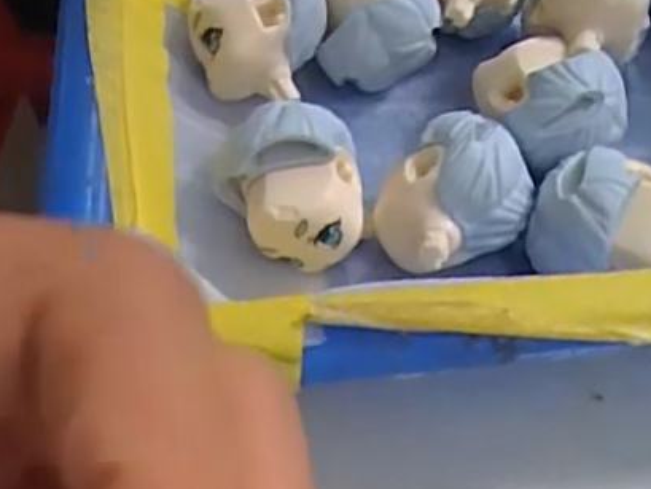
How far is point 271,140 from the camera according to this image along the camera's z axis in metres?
0.145

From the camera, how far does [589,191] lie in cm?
14.2

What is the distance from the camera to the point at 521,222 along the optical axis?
0.150 meters

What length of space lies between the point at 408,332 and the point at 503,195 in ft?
0.113

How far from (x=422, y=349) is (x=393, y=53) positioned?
6.4cm

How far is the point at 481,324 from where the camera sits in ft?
0.400

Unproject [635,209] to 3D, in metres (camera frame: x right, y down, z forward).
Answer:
(0.050, -0.006, 0.143)

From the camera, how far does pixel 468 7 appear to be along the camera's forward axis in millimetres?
168

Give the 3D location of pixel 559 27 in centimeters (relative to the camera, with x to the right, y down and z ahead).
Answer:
(4.3, -4.0, 16.6)

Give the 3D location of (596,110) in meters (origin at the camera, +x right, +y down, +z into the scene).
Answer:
(0.046, -0.023, 0.154)

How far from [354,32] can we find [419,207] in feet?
0.125

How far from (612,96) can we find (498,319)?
0.180 ft

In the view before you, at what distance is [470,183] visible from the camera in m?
0.144

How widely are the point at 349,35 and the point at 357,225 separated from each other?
1.50 inches

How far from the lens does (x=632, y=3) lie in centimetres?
16.4

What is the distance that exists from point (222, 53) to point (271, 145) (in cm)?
2.5

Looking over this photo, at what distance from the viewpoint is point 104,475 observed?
2.71 inches

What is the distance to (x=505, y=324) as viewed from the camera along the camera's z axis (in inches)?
4.81
